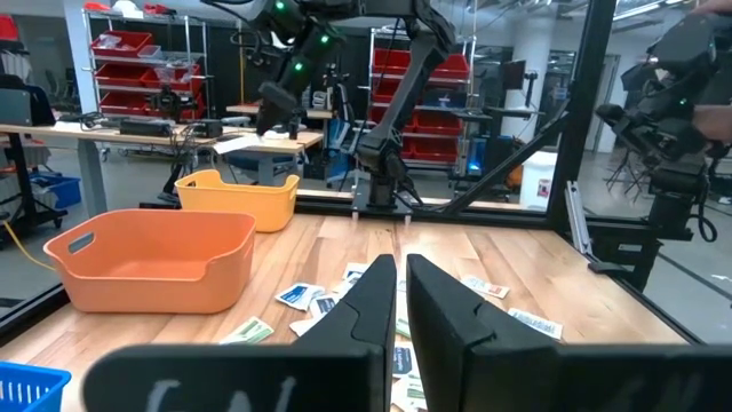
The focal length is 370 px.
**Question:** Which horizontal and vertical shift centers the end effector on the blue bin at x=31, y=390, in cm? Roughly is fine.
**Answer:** left 24 centimetres / down 15 centimetres

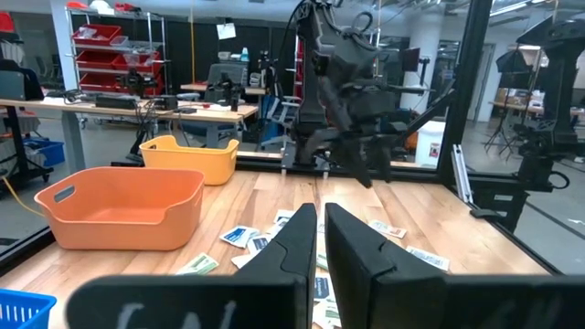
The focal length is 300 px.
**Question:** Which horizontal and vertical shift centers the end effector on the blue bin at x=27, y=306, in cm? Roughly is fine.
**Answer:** left 24 centimetres / down 14 centimetres

